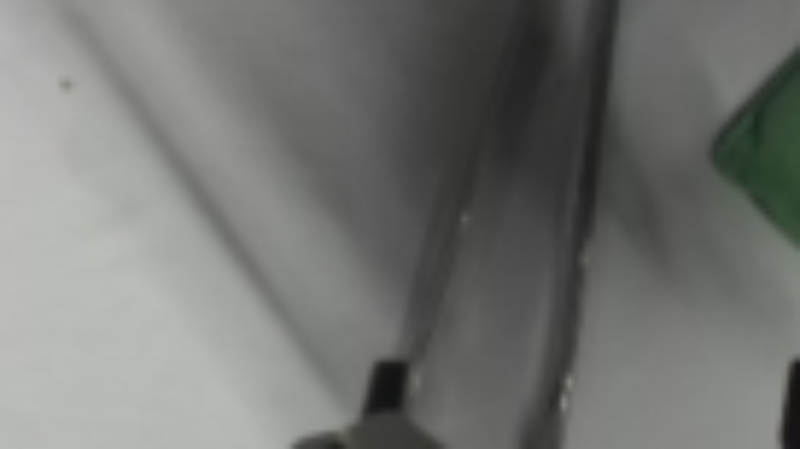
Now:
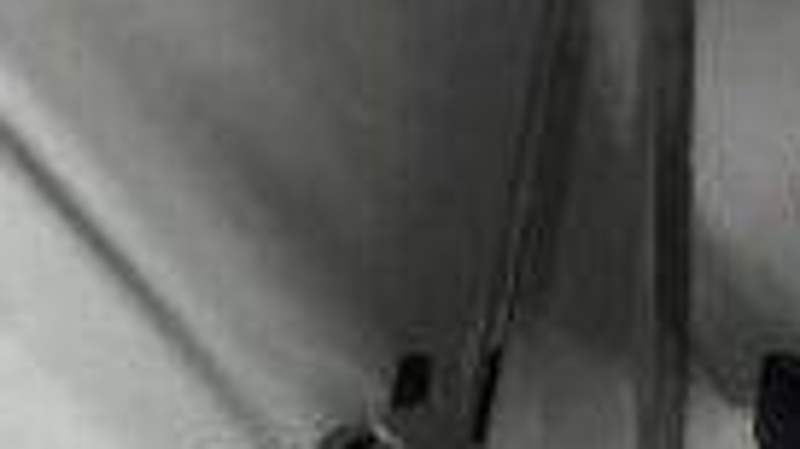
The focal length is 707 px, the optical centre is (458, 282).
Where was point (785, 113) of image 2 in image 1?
[694, 101]
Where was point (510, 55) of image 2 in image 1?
[506, 48]
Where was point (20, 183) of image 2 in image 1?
[155, 116]
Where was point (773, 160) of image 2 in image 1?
[685, 133]
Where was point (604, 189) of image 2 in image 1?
[566, 147]
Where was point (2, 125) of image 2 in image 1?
[147, 74]
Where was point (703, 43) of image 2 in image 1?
[639, 48]
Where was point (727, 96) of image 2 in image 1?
[654, 86]
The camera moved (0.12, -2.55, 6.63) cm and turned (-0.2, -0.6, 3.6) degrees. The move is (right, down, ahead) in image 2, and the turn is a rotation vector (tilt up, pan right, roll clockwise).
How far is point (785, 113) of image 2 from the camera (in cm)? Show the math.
In image 1: (694, 101)
Lens distortion: small
With the camera's turn undone = (694, 101) rotated by (0.2, 0.6, -3.6) degrees = (690, 83)
Parallax in x = 690 - 785 = -95 px
Pixels from centre = 690 - 458 = 232 px
Depth = (focal length * move right - pixels from centre * move ahead) / parallax = (707 * 0.12 - 232 * 6.63) / (-95) = (84.84 - 1538.16) / (-95) = -1453.32 / (-95) = 15.3 cm
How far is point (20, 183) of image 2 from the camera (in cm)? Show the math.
In image 1: (155, 116)
Lens distortion: small
With the camera's turn undone = (155, 116) rotated by (0.2, 0.6, -3.6) degrees = (154, 133)
Parallax in x = 154 - 20 = 134 px
Pixels from centre = 154 - 458 = -304 px
Depth = (focal length * move right - pixels from centre * move ahead) / parallax = (707 * 0.12 - (-304) * 6.63) / 134 = (84.84 - (-2015.52)) / 134 = 2100.36 / 134 = 15.7 cm
